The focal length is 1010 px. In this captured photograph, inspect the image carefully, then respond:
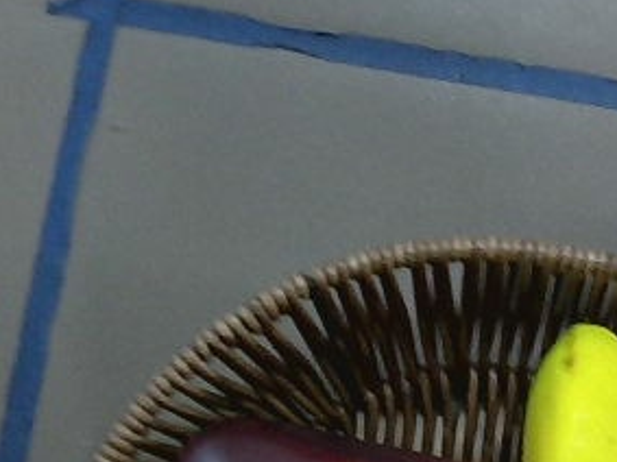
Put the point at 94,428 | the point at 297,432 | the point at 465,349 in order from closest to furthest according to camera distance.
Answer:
the point at 297,432 → the point at 465,349 → the point at 94,428

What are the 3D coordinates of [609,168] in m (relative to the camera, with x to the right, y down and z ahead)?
(0.096, -0.020, 0.317)

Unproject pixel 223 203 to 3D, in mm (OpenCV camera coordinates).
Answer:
(-26, -8, 323)

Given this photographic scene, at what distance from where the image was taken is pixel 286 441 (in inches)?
10.26

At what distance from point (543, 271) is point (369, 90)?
9.1 centimetres

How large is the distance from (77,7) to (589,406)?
204 millimetres

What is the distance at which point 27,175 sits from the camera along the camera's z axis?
0.328 meters

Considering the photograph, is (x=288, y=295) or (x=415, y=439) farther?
(x=415, y=439)

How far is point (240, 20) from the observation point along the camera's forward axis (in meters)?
0.332

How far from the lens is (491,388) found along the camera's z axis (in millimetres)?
296

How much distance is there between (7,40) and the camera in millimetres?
335

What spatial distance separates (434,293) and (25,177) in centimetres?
13.5

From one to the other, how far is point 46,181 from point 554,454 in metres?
0.181

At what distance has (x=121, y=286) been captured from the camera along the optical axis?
32.0 cm

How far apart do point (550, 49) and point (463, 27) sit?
0.029 metres

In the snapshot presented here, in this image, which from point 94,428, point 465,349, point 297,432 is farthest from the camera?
point 94,428

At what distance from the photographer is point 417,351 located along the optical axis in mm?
296

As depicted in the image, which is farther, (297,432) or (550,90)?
(550,90)

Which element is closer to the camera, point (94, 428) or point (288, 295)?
point (288, 295)

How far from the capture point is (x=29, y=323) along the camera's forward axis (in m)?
0.320

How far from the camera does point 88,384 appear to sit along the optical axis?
12.44 inches

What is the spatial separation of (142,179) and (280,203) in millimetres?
43

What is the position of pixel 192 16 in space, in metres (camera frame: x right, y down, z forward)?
(-0.036, -0.067, 0.333)
